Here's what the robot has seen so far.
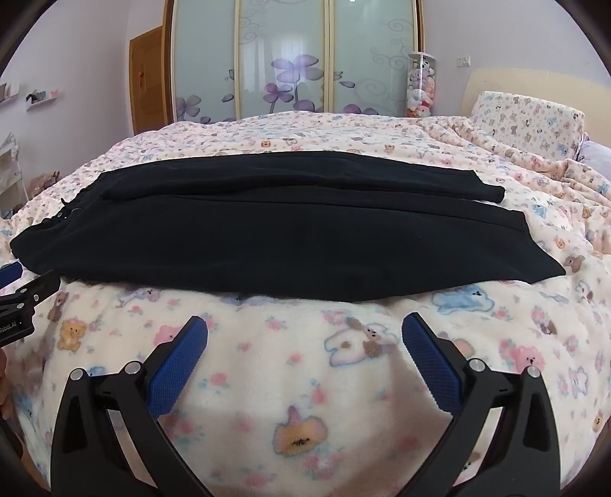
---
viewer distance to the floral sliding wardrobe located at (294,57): 162.0 cm
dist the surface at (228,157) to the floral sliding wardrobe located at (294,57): 196.5 cm
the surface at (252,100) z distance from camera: 187.0 cm
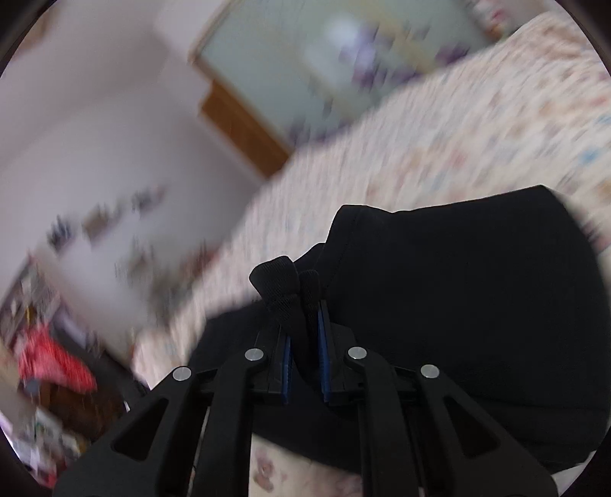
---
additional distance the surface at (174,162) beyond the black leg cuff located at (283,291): 238.9 cm
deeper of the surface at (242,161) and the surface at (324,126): The surface at (242,161)
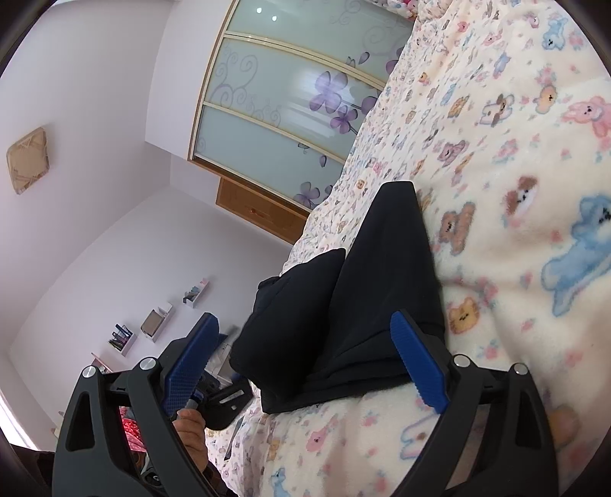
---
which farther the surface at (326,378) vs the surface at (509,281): The surface at (326,378)
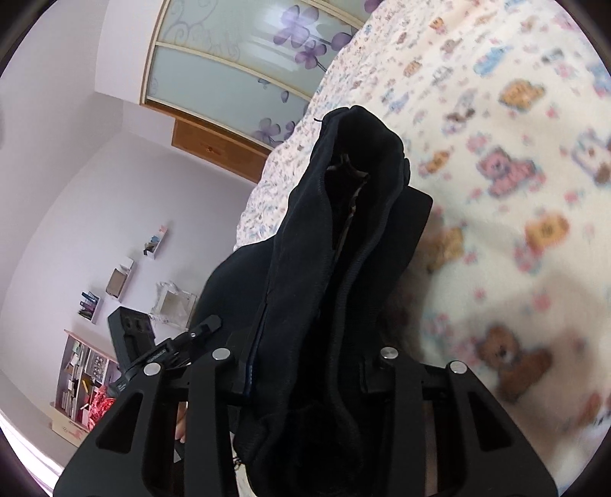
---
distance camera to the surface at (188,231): 266.3 cm
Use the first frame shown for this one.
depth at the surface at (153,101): 213.5 cm
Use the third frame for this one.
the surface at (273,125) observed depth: 215.8 cm
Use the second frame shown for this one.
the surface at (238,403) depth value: 5.3 cm
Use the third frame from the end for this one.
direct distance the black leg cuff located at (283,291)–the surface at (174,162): 310.9 cm
